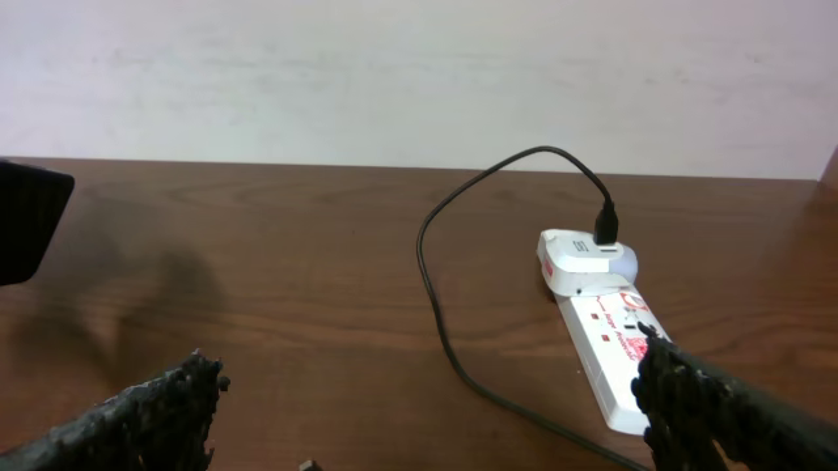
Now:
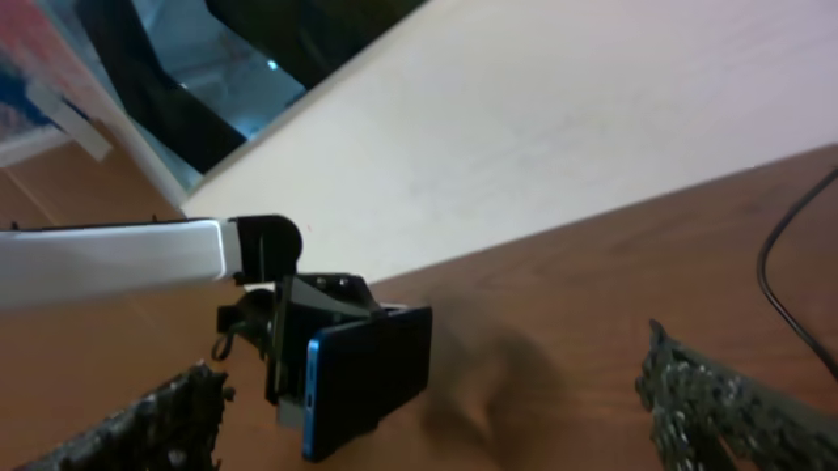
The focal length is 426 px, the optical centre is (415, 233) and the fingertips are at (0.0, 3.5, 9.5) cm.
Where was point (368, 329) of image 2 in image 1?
out of view
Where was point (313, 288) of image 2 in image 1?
out of view
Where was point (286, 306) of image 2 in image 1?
out of view
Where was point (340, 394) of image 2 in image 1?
out of view
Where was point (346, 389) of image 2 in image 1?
out of view
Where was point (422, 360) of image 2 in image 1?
[40, 240]
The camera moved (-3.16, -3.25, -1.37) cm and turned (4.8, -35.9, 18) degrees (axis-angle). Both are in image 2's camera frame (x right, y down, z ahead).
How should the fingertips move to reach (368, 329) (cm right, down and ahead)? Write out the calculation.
In image 1: out of view, so can't triangulate
Estimated depth ≈ 27.8 cm
Right of the camera = (x − centre x) × depth / focal length = (368 − 415) × 27.8 / 426 = -3.1 cm
Down from the camera = (y − centre y) × depth / focal length = (329 − 233) × 27.8 / 426 = 6.3 cm
Offset = (right, down, depth) − fingertips = (-3.1, 6.3, 27.8) − (0.0, 3.5, 9.5) = (-3.1, 2.8, 18.3) cm
Between the fingers? no
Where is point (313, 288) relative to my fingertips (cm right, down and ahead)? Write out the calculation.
In image 1: out of view, so can't triangulate
Estimated depth ≈ 31.8 cm
Right of the camera = (x − centre x) × depth / focal length = (313 − 415) × 31.8 / 426 = -7.6 cm
Down from the camera = (y − centre y) × depth / focal length = (288 − 233) × 31.8 / 426 = 4.1 cm
Offset = (right, down, depth) − fingertips = (-7.6, 4.1, 31.8) − (0.0, 3.5, 9.5) = (-7.6, 0.6, 22.3) cm
Between the fingers? no
